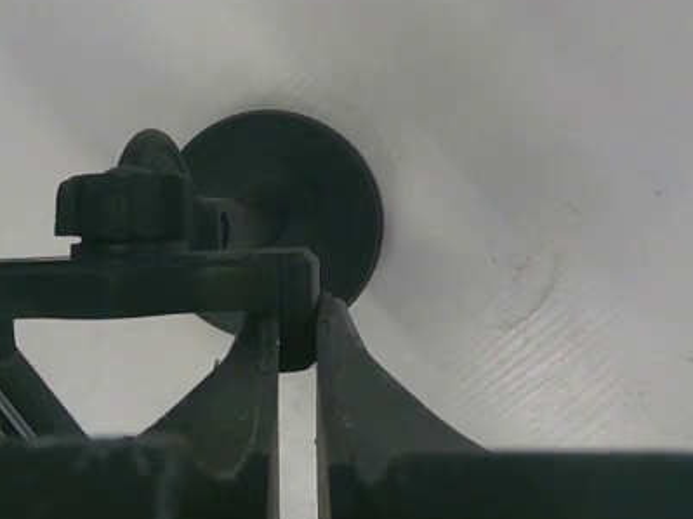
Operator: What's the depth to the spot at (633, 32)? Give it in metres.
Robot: 0.314 metres
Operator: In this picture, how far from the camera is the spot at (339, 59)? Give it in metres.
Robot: 0.335 metres
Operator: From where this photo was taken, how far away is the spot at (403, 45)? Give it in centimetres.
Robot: 33.0 centimetres
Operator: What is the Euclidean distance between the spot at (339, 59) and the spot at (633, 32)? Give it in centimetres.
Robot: 13.7 centimetres
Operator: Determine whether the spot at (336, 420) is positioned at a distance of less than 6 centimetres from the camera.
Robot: No
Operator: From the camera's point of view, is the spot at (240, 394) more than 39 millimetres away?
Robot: Yes
